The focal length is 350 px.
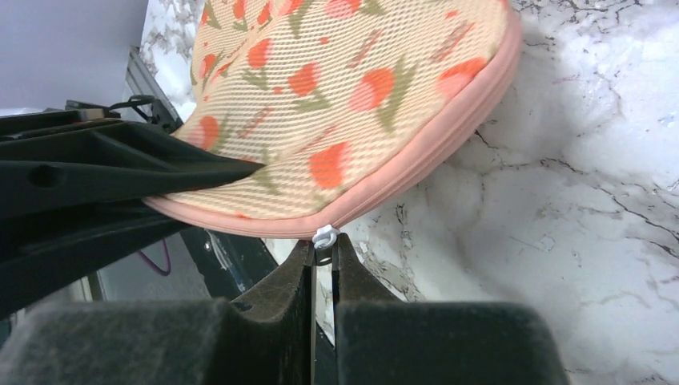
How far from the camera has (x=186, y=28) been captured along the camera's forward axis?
1.552ft

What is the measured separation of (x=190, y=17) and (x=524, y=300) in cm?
50.7

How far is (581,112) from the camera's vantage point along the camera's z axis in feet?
0.508

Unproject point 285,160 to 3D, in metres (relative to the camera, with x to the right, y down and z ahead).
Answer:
(-0.025, -0.015, 0.154)

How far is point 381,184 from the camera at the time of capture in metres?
0.120

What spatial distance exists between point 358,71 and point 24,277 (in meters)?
0.154

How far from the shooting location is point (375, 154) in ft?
0.406

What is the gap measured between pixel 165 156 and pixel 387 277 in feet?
0.500

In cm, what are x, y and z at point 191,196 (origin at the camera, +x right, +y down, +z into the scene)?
(-6.2, 0.1, 14.3)

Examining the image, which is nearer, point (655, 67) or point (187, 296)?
point (655, 67)

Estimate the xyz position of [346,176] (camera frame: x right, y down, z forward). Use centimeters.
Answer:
(0.2, -0.6, 12.5)

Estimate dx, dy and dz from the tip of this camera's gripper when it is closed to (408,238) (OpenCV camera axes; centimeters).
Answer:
(4.9, 0.9, 7.2)

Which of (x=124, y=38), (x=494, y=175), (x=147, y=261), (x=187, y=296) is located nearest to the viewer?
(x=494, y=175)

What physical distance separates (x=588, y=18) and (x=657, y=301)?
12.3 centimetres

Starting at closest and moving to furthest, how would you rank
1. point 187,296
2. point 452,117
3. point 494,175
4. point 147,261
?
1. point 452,117
2. point 494,175
3. point 187,296
4. point 147,261

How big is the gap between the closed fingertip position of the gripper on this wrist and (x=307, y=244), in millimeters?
25

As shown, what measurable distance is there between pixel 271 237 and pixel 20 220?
8.9 centimetres

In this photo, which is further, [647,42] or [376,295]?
[647,42]

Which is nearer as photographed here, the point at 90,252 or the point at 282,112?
the point at 90,252

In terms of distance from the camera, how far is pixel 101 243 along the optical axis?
0.442ft

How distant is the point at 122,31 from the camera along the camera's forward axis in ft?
2.076

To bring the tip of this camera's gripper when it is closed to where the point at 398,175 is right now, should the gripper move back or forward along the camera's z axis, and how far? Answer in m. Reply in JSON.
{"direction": "back", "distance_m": 0.029}

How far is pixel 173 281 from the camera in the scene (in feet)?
1.663

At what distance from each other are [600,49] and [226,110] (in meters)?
0.186

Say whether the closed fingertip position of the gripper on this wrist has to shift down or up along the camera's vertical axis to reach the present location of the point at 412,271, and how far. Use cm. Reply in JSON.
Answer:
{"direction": "down", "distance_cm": 3.0}

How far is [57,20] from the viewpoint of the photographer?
1.876 feet

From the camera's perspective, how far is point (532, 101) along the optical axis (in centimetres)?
16.9
